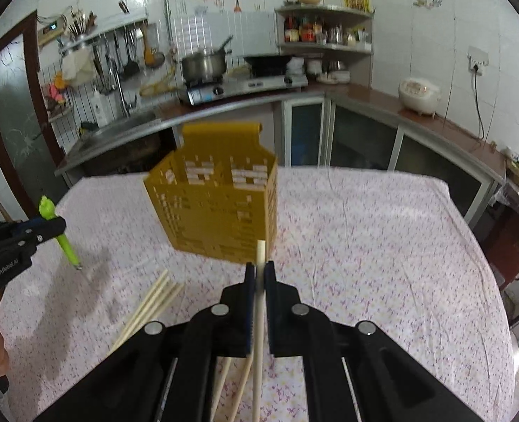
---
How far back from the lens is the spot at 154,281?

roughly 27.2 centimetres

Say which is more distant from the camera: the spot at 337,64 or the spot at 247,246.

the spot at 337,64

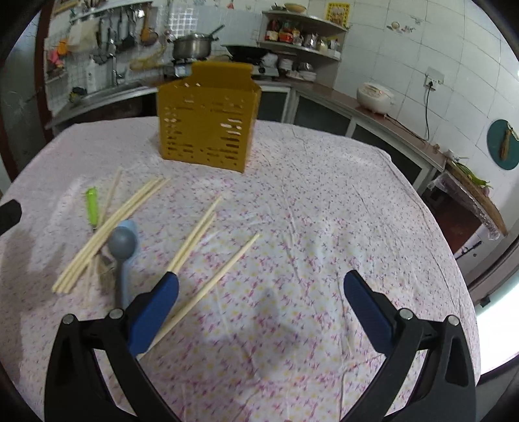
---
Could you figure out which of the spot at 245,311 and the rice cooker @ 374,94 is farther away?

the rice cooker @ 374,94

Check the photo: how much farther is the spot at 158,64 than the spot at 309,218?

roughly 74.2 centimetres

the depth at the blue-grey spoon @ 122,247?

roughly 18.0 centimetres

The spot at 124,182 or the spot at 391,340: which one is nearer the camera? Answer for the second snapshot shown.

the spot at 391,340

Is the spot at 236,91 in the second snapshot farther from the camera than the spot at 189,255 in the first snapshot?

no

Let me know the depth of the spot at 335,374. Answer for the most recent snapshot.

roughly 13.1 centimetres

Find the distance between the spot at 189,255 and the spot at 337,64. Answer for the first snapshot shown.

roughly 182.0 centimetres

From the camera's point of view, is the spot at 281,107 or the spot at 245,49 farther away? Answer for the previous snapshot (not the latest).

the spot at 245,49

